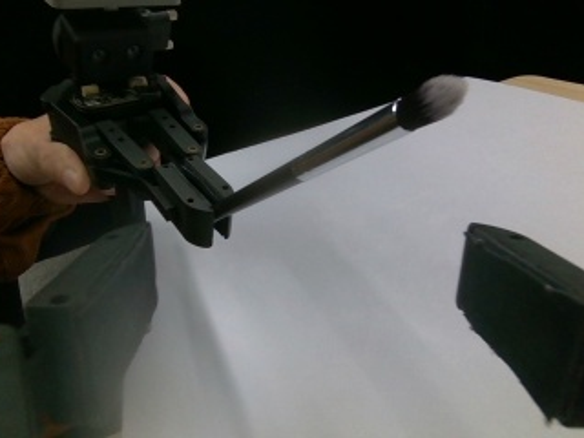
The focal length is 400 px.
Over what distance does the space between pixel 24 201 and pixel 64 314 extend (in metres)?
0.251

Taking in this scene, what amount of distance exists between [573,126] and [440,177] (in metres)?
0.155

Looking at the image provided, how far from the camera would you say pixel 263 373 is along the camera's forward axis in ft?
0.750

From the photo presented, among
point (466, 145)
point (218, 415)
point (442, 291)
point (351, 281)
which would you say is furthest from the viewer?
point (466, 145)

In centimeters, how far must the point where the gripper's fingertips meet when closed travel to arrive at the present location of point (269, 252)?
21.0

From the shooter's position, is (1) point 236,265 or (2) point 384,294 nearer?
(2) point 384,294

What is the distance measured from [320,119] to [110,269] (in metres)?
0.904

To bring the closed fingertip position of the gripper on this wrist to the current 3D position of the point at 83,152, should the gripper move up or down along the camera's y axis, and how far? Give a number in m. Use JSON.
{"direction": "up", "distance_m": 0.040}

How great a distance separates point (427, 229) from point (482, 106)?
252mm

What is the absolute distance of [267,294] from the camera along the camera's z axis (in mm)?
281

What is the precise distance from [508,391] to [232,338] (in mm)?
154

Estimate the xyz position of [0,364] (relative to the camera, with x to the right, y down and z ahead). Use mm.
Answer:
(-40, 20, 53)

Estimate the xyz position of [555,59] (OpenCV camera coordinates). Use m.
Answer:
(0.685, -0.416, 1.060)

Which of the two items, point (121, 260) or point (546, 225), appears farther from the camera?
point (546, 225)

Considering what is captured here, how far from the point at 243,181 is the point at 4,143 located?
228 millimetres

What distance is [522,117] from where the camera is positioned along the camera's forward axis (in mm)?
437

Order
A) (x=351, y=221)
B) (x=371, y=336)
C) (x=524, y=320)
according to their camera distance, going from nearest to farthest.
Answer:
(x=524, y=320) → (x=371, y=336) → (x=351, y=221)

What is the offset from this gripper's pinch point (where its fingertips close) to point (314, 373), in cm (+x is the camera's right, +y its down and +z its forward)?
(1.0, 8.0, 11.1)

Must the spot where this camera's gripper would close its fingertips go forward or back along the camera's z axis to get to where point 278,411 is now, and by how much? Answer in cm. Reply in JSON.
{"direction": "forward", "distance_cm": 9.5}

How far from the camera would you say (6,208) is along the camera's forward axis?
0.257m

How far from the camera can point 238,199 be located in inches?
5.98

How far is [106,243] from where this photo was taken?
8.6cm

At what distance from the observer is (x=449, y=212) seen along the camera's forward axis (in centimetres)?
32.3

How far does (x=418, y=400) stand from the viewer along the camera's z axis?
0.660 ft

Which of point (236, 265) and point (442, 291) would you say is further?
point (236, 265)

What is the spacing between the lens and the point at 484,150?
39.4cm

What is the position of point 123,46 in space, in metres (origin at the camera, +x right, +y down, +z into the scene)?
(-0.089, -0.091, 0.203)
